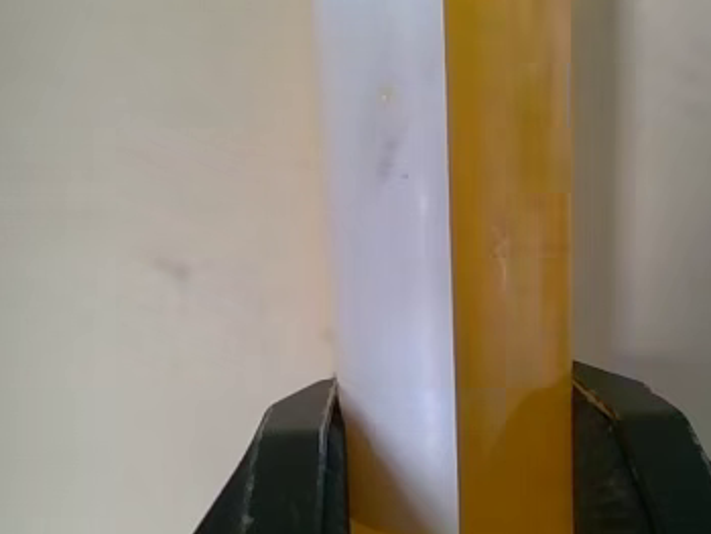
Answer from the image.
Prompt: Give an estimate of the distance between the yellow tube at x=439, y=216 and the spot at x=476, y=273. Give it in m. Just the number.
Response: 0.006

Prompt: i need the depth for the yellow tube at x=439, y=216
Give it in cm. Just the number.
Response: 7.5

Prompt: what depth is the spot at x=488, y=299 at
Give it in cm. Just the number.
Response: 7.6

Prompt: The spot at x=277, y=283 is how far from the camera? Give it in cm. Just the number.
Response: 10.7

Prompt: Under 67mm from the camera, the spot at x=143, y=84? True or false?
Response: False

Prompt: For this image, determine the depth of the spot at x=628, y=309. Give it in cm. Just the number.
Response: 10.6

